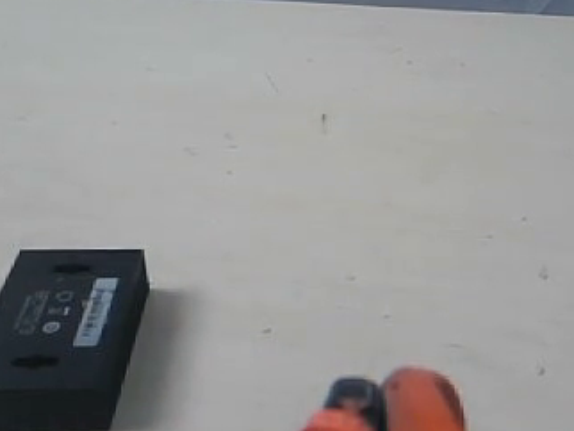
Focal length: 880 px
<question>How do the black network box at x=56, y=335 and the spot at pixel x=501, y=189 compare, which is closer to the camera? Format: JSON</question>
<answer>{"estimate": "black network box at x=56, y=335"}</answer>
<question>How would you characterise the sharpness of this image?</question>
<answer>Somewhat soft and slightly blurry.</answer>
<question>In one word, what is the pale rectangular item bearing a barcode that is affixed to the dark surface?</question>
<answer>Label</answer>
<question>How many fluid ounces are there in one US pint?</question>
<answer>16 US fluid ounces.</answer>
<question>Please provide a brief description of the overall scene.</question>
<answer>A black rectangular device with a label and two dark mounting slots lies on a pale, marked surface at the left of the view. Orange and black parts, probably belonging to the gripper, are visible at the bottom edge. The remainder of the surface is largely empty apart from small specks and scratches.</answer>
